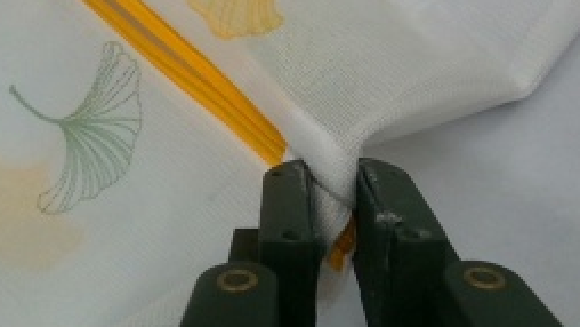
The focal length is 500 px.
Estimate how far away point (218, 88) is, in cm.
14.6
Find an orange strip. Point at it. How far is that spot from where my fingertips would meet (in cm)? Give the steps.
Where the fingertips would meet: at (342, 216), depth ≈ 11.2 cm
Orange strip: at (163, 40), depth ≈ 16.1 cm
Forward = object depth - fingertip depth = 16.1 - 11.2 = 4.9 cm
Right of the fingertips ≈ -5.4 cm
Down from the fingertips ≈ -5.4 cm
Straight-line distance = √(forward² + right² + down²) = √(4.9² + (-5.4)² + (-5.4)²) = 9.1 cm
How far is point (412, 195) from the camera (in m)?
0.09
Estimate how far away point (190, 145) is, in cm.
14.6
